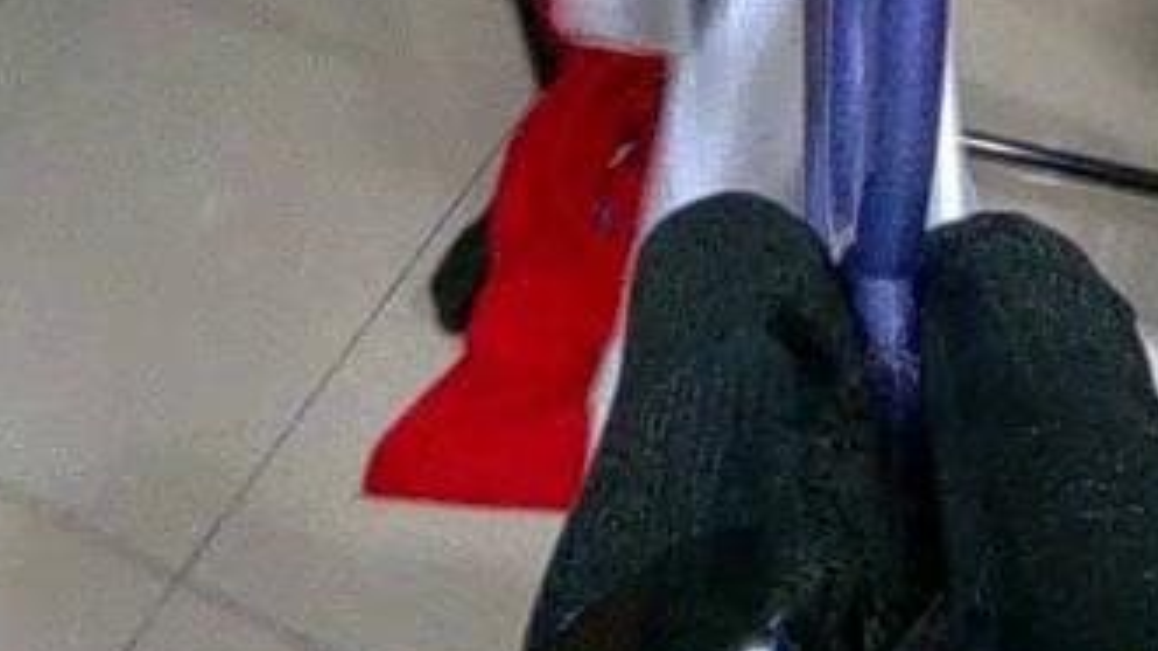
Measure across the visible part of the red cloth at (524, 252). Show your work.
Real size ≈ 31.6 cm
Edge pixels: (468, 502), (571, 45)
Size in pixels = √((571 − 468)² + (502 − 45)²) = 468 px
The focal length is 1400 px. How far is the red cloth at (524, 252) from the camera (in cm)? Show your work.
Depth = focal length × real size / size in pixels = 1400 × 31.6 / 468 = 94.5 cm
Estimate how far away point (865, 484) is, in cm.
6.7
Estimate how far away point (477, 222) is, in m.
0.972
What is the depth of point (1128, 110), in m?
1.006
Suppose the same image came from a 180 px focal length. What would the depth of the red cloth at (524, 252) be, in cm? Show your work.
Depth = focal length × real size / size in pixels = 180 × 31.6 / 468 = 12.2 cm
